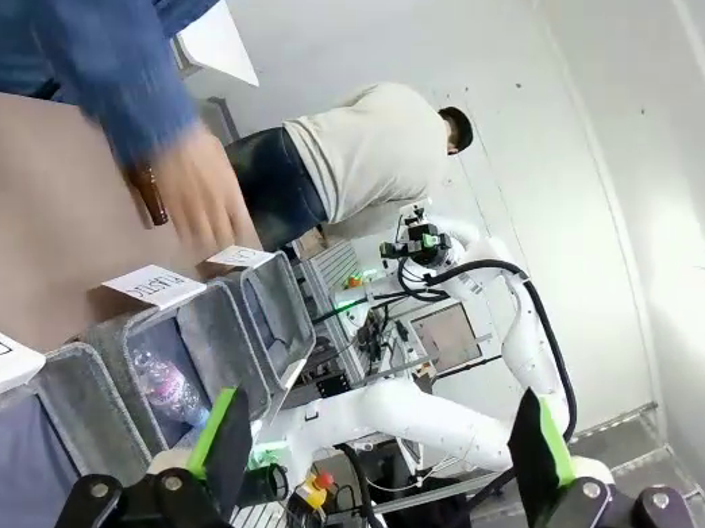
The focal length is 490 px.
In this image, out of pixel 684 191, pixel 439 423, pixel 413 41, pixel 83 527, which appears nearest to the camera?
pixel 83 527

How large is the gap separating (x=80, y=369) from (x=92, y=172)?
326 millimetres

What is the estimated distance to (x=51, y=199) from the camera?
0.549 metres

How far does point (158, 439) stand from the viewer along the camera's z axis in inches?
18.81

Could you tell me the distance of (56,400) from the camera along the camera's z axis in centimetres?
44.9

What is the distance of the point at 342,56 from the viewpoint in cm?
266.5

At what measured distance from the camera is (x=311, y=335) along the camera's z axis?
1.099m

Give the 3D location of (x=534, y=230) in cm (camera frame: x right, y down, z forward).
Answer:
(105.3, -20.8, 270.0)

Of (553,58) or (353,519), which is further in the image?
(553,58)

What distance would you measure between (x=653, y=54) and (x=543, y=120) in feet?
3.011

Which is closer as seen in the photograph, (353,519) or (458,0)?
(353,519)

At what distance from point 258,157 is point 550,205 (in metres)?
1.987

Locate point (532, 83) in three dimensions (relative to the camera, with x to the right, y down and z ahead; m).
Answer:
(1.031, -1.060, 2.565)

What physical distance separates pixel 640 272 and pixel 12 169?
114.66 inches

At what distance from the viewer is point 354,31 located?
8.586 feet

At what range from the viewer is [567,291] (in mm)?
2727

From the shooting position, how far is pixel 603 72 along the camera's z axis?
7.129 feet

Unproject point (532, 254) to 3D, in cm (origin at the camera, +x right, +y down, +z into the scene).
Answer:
(105.5, -6.7, 272.6)

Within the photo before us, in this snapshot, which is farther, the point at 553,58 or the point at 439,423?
the point at 553,58

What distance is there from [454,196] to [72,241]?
2.382m

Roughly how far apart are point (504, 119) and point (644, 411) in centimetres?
211.3

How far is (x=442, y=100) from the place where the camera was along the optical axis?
2.657 metres

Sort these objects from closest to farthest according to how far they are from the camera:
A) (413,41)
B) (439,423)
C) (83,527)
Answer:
(83,527), (439,423), (413,41)
